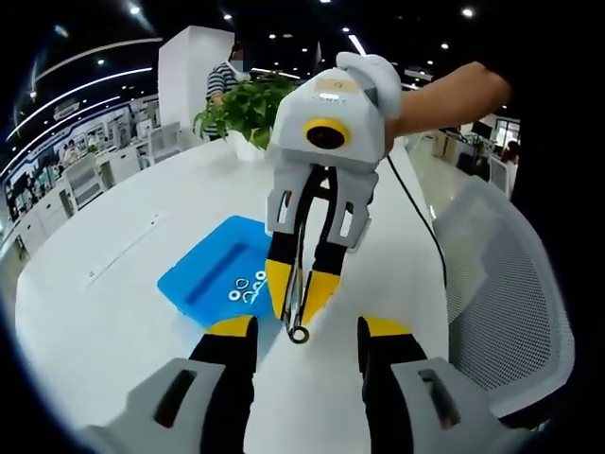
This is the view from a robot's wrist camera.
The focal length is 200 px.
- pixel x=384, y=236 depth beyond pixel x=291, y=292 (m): 0.212
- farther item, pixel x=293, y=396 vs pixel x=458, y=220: pixel x=458, y=220
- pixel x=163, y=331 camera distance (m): 0.180
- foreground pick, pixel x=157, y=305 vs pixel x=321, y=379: pixel x=321, y=379
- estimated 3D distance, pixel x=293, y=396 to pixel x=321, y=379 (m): 0.035
